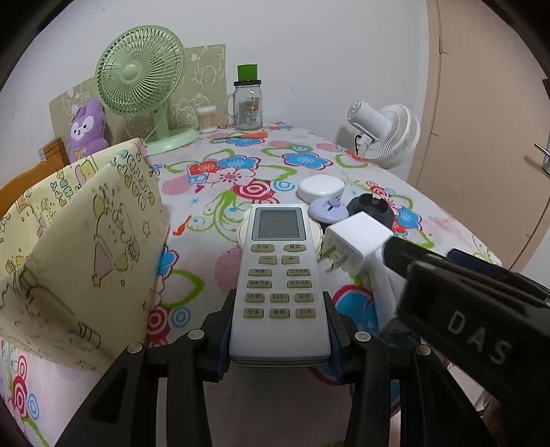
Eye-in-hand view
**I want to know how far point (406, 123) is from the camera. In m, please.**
0.542 meters

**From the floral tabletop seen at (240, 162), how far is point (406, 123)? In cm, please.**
61.0 centimeters

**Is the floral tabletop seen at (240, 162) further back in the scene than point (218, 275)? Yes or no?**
yes

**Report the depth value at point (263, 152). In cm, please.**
36.0 centimeters

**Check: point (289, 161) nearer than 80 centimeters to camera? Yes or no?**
yes

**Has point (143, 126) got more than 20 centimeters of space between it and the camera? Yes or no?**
yes

